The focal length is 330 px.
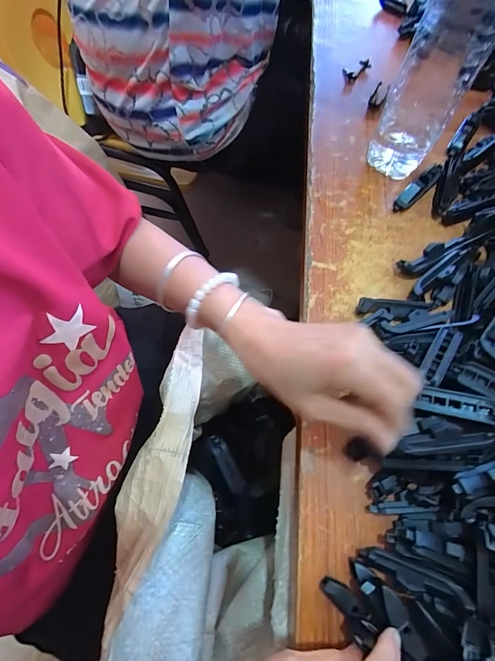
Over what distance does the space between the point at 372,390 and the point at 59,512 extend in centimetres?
27.4

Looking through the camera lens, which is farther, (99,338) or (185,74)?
(185,74)

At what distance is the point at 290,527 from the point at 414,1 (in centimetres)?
70.7

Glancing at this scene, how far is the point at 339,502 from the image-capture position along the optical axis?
27.4cm

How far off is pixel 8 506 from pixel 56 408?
67 mm

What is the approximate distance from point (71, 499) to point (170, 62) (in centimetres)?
54.3

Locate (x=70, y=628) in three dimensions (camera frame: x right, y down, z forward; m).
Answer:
(-0.183, 0.308, 0.338)

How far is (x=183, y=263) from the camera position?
27.9 centimetres

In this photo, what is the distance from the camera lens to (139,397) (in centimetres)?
29.8

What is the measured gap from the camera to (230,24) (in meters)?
0.445

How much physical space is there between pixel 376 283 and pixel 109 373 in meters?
0.271

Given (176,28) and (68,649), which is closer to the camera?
(68,649)

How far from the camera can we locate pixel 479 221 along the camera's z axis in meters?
0.348

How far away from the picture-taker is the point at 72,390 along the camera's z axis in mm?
249

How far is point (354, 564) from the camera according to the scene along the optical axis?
250mm

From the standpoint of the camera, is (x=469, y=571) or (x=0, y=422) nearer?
(x=0, y=422)

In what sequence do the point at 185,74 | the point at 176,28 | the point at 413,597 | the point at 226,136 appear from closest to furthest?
the point at 413,597, the point at 176,28, the point at 185,74, the point at 226,136

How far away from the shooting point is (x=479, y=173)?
14.71 inches

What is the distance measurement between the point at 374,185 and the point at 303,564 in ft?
1.291

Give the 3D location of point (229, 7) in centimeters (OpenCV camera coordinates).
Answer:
(-2.4, -42.2, 42.7)

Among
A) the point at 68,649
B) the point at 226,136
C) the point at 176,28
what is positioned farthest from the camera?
the point at 226,136

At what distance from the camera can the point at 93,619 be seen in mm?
342

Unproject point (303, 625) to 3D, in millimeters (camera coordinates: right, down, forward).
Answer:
(42, 220, 244)
